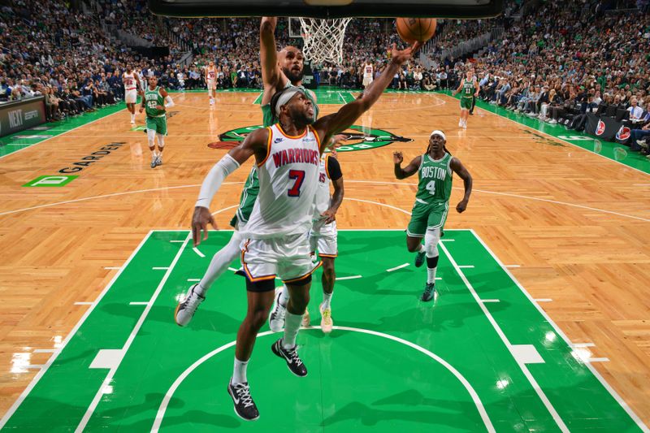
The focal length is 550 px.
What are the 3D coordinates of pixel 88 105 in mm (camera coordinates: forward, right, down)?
(20453, -8834, -4166)

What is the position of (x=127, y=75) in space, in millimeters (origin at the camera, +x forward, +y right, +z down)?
(17969, -6479, -4649)

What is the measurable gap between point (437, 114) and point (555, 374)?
16159mm

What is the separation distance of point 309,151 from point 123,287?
3.63 meters

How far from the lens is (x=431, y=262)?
5.78 m

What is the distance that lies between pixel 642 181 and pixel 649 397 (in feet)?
25.1

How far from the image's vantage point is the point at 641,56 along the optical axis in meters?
19.9

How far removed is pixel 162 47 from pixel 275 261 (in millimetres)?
33572

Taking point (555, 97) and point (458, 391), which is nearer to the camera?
point (458, 391)

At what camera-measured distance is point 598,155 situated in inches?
514

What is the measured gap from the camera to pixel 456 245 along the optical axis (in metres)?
7.39

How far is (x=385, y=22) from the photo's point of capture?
120 ft

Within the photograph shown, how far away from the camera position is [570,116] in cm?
1711

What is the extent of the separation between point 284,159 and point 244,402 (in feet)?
5.39

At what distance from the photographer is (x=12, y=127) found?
15.2 m

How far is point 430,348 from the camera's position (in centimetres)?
493

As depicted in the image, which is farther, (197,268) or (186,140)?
(186,140)

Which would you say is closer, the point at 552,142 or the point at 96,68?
the point at 552,142

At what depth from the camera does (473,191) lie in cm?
998

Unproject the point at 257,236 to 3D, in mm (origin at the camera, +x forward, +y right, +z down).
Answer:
(3521, -437, 131)

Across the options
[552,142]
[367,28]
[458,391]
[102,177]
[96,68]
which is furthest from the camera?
[367,28]

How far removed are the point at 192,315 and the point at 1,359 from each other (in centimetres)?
174

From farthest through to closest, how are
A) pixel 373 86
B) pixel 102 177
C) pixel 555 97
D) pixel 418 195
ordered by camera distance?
pixel 555 97 > pixel 102 177 > pixel 418 195 > pixel 373 86
